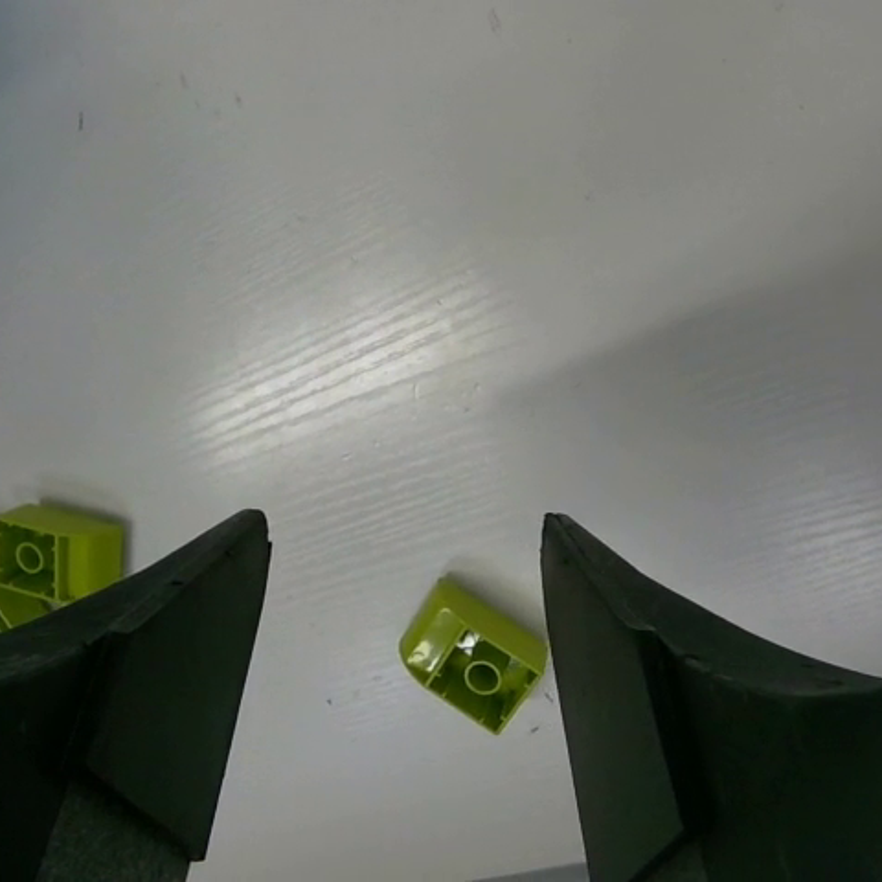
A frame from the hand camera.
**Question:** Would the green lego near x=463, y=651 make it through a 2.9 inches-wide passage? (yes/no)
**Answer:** yes

